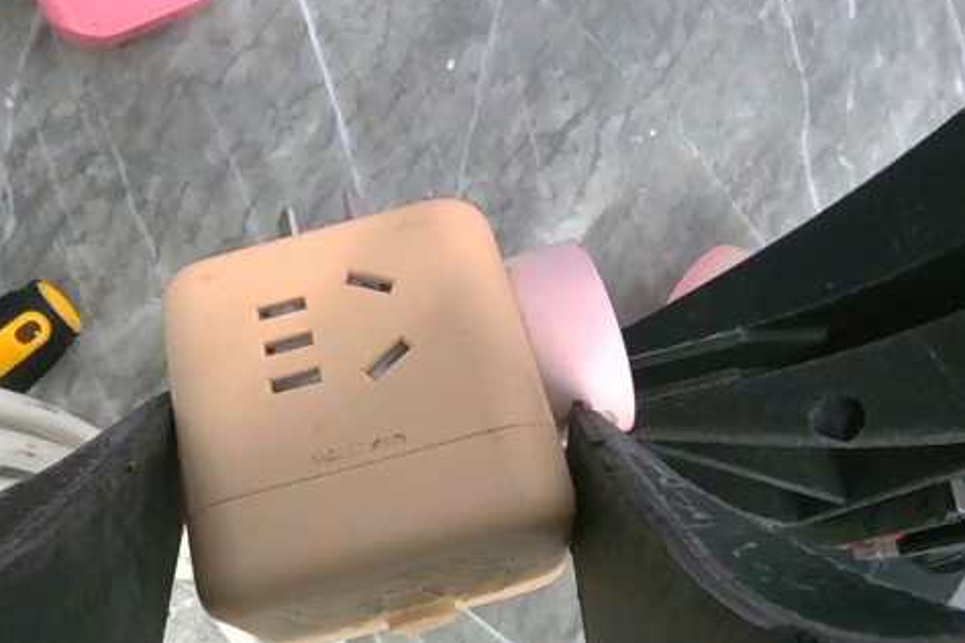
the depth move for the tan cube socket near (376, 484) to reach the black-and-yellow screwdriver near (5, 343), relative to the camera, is farther
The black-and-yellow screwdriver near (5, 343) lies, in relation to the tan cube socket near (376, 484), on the left side of it in the image.
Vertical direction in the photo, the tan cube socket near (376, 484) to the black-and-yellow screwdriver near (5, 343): up.
